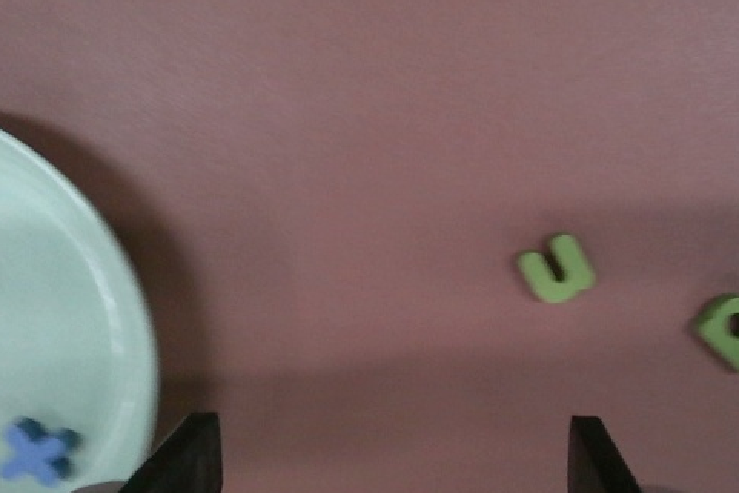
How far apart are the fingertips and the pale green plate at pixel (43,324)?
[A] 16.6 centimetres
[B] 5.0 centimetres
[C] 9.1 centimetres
A

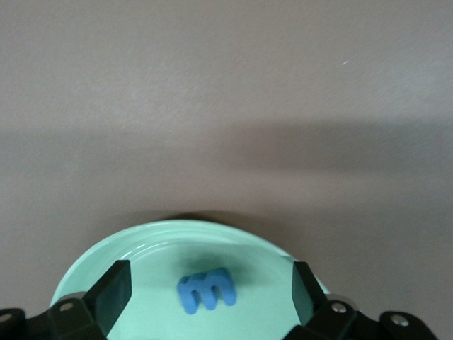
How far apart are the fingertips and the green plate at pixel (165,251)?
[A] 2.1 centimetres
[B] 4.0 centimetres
B

